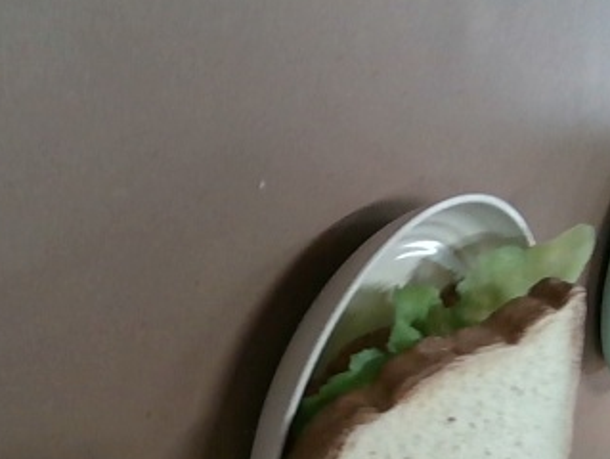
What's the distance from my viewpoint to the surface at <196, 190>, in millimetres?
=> 218 mm, roughly.
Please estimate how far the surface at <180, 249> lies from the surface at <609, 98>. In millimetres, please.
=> I get 321 mm.
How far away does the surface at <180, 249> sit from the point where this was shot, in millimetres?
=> Around 217 mm.
